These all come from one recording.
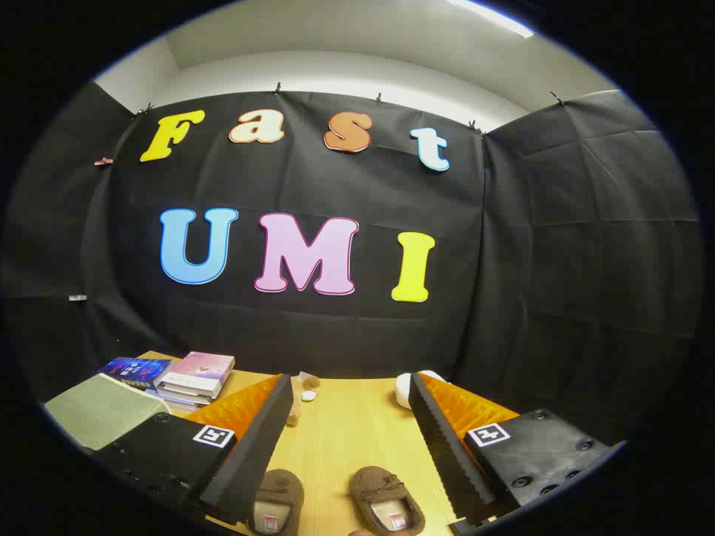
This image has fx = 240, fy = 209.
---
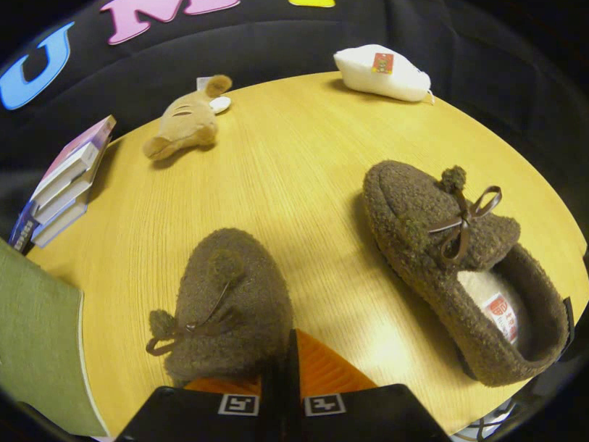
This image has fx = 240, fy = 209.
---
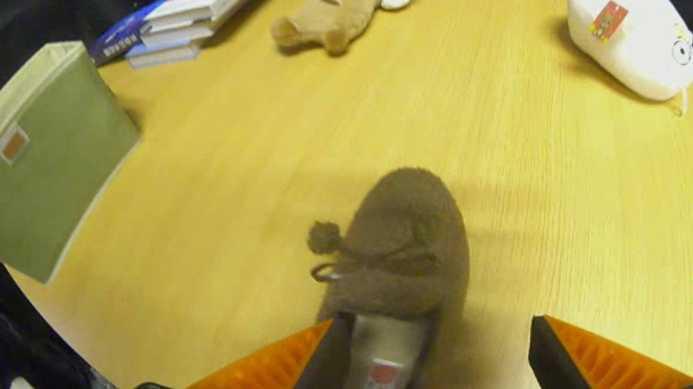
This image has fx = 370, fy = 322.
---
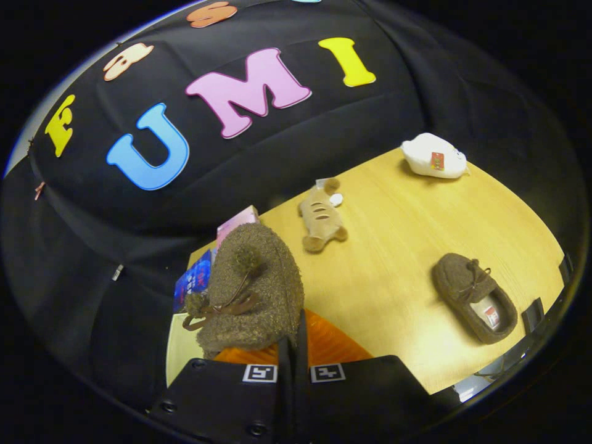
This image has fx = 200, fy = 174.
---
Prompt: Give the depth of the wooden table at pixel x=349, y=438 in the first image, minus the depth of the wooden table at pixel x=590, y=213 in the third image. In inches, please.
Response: 6.6

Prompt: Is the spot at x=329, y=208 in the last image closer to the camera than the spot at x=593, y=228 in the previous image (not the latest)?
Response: no

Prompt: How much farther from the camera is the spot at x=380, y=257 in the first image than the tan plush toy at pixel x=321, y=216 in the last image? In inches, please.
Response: 15.3

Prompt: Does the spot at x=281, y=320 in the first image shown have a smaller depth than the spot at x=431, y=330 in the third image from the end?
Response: no

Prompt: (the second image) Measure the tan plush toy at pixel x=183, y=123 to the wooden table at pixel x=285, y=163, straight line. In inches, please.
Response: 7.1

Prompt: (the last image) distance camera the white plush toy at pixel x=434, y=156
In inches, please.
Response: 15.5

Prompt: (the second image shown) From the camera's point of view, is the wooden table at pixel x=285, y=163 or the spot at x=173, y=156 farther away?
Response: spot at x=173, y=156

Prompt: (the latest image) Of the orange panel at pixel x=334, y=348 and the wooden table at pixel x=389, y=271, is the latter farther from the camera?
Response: yes

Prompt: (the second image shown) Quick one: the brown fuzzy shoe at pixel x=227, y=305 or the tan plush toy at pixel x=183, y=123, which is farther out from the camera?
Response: tan plush toy

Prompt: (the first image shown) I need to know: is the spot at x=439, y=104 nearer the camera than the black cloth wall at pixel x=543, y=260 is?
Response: no

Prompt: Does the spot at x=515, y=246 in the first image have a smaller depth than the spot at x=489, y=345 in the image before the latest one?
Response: no

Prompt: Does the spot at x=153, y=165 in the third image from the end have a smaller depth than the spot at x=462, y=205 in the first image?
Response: yes

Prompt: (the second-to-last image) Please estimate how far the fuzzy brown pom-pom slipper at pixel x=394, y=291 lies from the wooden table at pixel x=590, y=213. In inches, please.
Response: 7.0

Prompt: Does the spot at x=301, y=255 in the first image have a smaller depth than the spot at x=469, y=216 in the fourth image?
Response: no

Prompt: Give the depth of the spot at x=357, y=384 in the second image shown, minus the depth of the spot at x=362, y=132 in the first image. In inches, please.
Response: -31.8

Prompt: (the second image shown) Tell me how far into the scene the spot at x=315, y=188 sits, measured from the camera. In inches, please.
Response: 9.6

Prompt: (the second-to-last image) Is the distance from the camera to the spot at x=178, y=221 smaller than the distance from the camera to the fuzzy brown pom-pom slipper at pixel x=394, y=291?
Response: no

